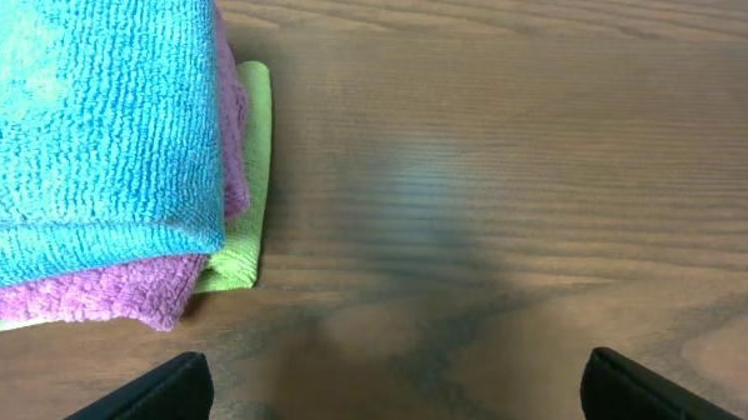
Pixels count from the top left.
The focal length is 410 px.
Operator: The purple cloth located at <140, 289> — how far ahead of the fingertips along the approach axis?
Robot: Approximately 45 mm
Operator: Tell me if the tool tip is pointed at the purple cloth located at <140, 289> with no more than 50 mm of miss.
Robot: No
